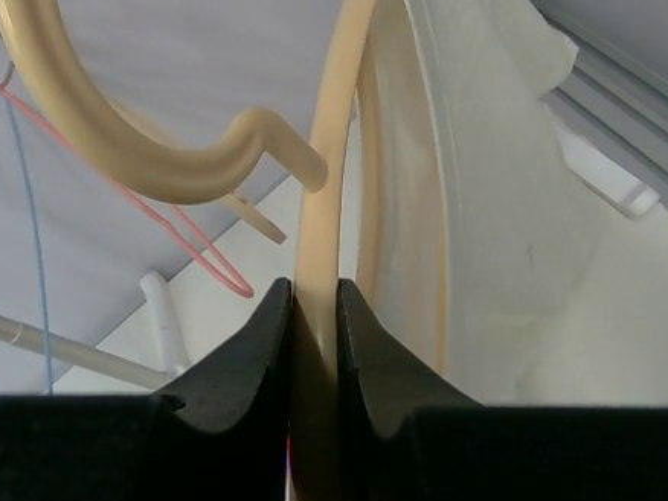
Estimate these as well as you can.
### Guess how far the surface at (147, 288) is from the lens. Use mm. No need to be exact.
About 846 mm.

### Is it the surface at (575, 72) or the surface at (395, 384) that's farther from the camera?
The surface at (575, 72) is the farther one.

### The surface at (597, 131) is how far from the camera? Use mm. No need to be exact.
Maybe 615 mm.

